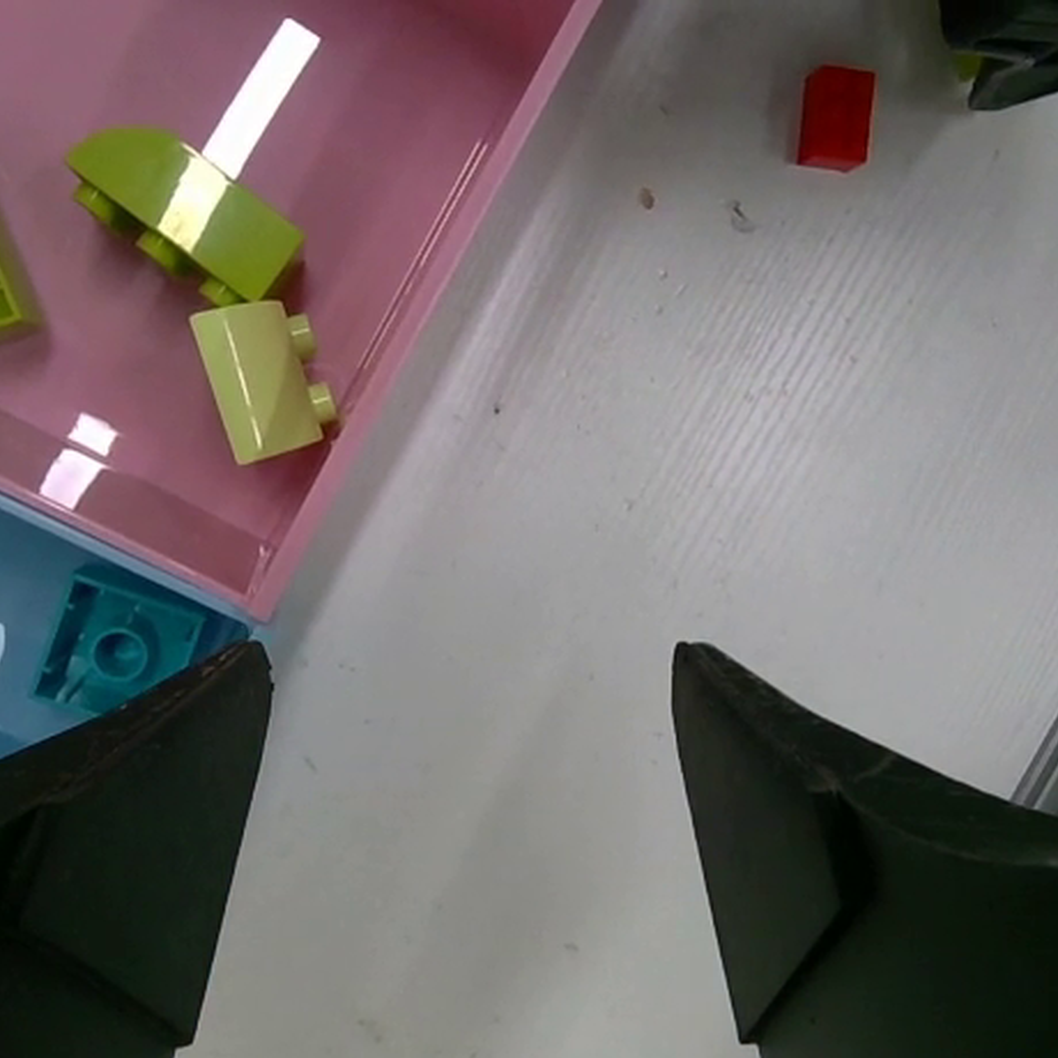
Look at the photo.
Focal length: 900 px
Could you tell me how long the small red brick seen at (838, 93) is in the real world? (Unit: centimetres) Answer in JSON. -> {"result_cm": 2.6}
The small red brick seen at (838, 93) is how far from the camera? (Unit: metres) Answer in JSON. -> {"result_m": 0.243}
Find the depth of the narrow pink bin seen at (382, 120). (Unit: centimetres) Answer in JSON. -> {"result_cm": 22.5}
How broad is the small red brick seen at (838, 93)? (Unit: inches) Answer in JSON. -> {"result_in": 0.7}
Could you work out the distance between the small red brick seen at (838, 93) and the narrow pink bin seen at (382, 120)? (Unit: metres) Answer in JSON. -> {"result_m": 0.124}
